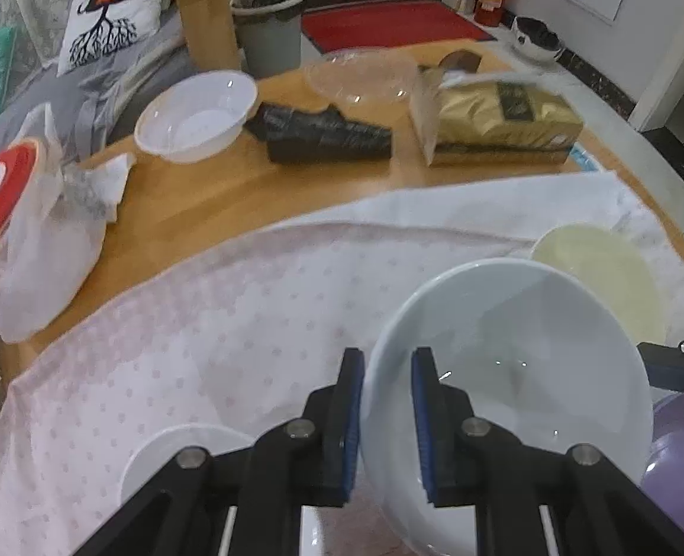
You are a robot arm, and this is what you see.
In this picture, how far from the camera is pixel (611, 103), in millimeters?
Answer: 1121 millimeters
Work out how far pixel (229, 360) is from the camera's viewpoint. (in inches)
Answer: 9.9 inches
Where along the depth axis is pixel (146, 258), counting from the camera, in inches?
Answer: 11.7 inches
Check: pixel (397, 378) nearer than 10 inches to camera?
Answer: Yep
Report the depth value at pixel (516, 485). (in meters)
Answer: 0.059 meters
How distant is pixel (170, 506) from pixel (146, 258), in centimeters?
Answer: 28.5 centimeters
